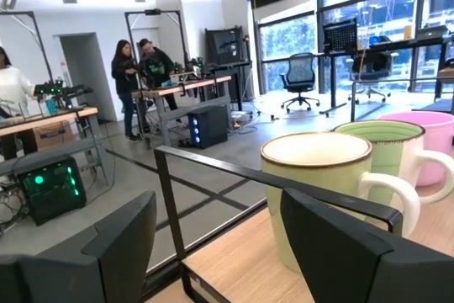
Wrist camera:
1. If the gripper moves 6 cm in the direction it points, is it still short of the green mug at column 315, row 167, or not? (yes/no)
Yes
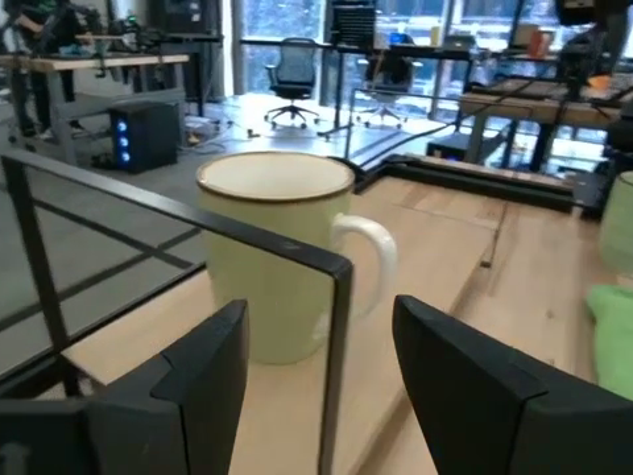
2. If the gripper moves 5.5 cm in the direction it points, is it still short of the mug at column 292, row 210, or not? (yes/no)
Yes
